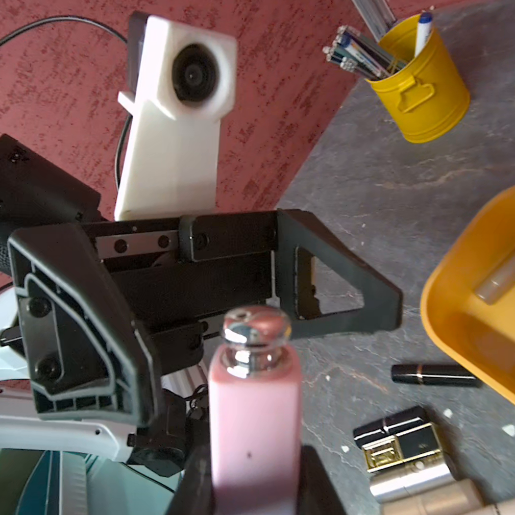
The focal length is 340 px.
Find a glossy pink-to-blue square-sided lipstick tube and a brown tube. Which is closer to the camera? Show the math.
Glossy pink-to-blue square-sided lipstick tube: pixel (254, 371), depth ≈ 7.2 cm
Brown tube: pixel (408, 514), depth ≈ 30.0 cm
Depths: 7.2 < 30.0
Answer: glossy pink-to-blue square-sided lipstick tube
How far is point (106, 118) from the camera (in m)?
0.586
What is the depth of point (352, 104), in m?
0.654
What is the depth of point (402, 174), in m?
0.492
